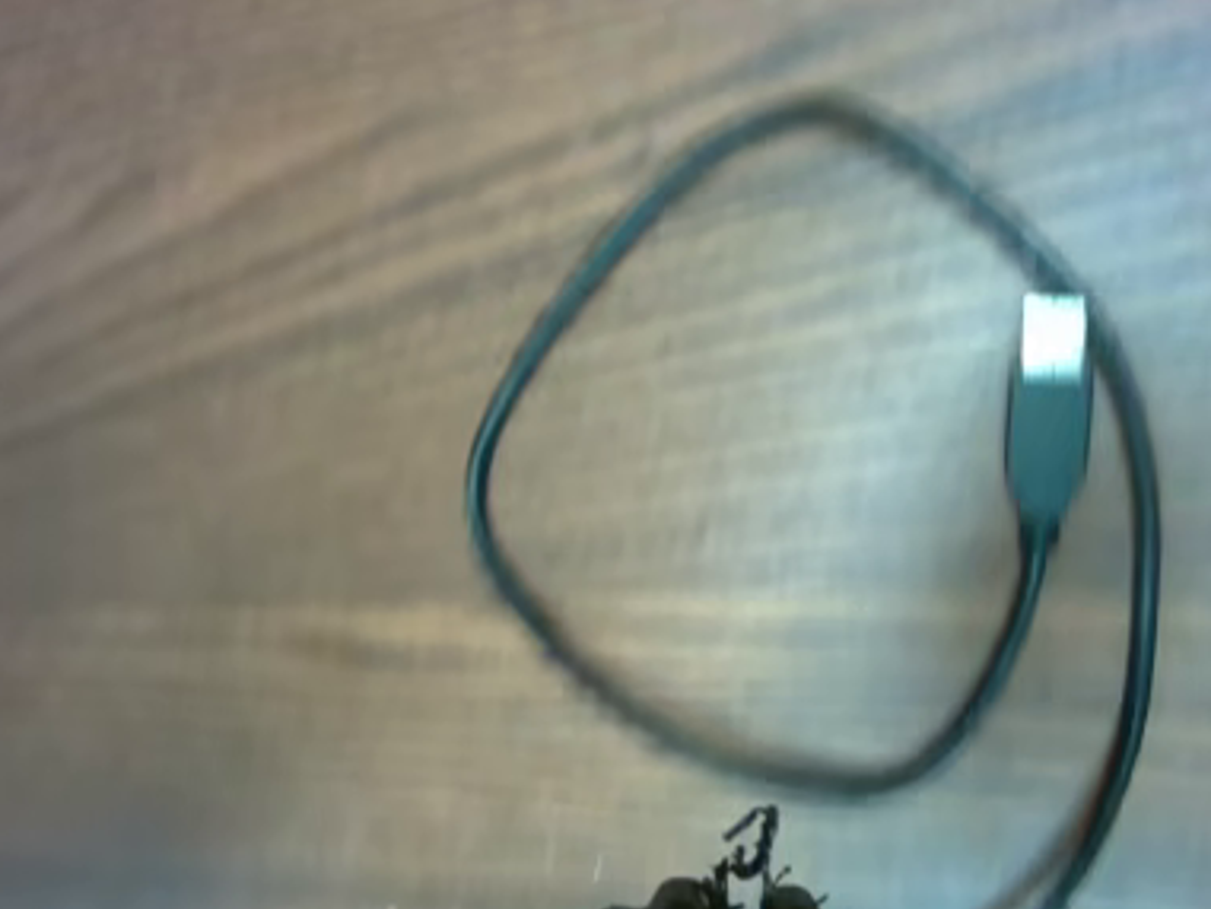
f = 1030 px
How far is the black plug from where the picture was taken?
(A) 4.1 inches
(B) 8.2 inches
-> B
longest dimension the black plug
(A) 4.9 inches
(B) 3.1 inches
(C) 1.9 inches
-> C
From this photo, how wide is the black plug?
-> 0.6 inches
